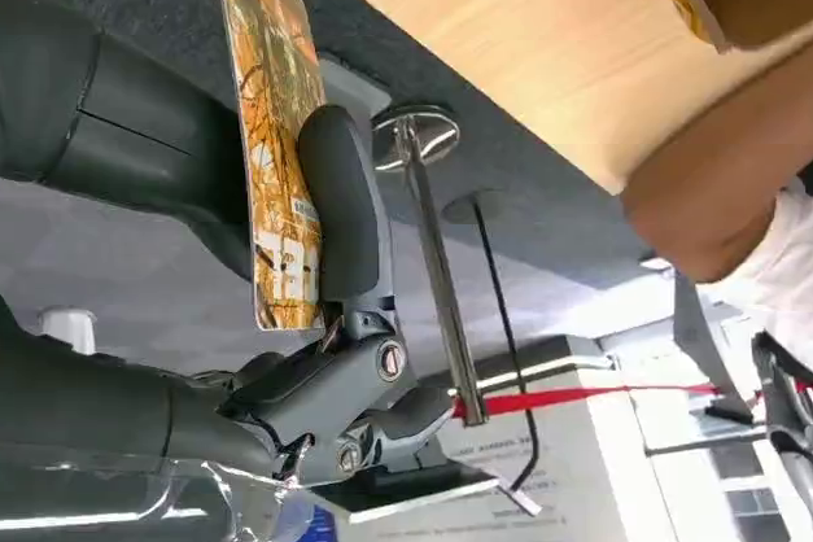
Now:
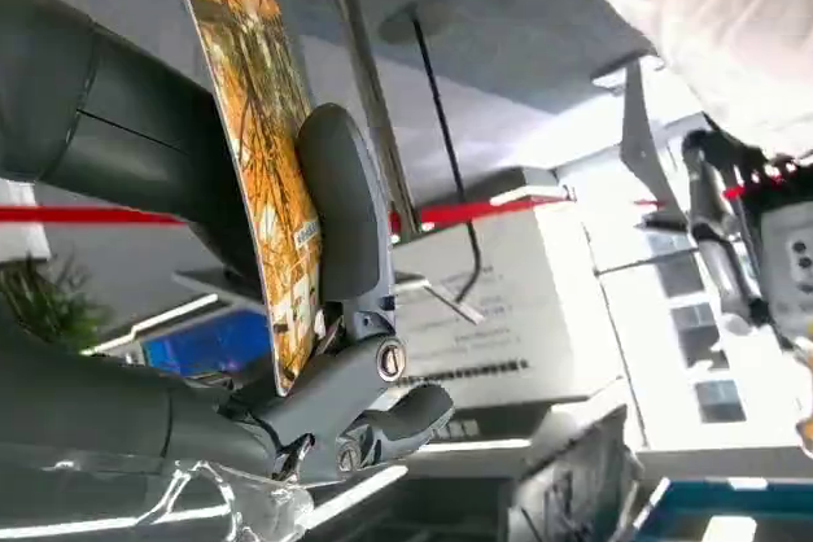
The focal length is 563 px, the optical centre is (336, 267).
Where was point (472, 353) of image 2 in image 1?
[513, 531]
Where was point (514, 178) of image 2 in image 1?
[559, 346]
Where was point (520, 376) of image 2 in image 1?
out of view
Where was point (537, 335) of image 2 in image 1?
[585, 516]
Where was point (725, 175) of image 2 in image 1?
[802, 385]
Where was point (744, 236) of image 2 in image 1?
out of view
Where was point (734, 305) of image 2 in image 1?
out of view
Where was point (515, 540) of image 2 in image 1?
out of view
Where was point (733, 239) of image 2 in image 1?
out of view
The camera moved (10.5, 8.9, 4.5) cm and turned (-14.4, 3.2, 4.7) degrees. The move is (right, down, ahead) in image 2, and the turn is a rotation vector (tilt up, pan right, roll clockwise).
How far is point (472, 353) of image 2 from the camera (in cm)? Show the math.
Same point in image 1: (513, 531)
Lens distortion: small
Corrected for the turn = (513, 531) rotated by (14.4, -3.2, -4.7) degrees = (481, 359)
Shift in x = 481 - 472 = 9 px, too small to triangulate
Depth by eye ≈ 557.2 cm
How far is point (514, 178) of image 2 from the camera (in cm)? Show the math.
Same point in image 1: (559, 346)
Lens distortion: small
Corrected for the turn = (559, 346) rotated by (14.4, -3.2, -4.7) degrees = (523, 187)
Shift in x = 523 - 514 = 9 px, too small to triangulate
Depth by eye ≈ 553.7 cm
